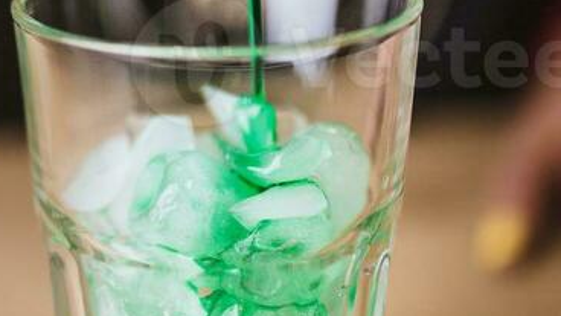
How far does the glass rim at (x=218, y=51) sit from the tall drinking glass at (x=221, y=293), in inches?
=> 2.2
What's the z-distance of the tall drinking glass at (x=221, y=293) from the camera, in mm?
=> 428
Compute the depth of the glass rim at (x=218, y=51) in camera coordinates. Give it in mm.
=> 409
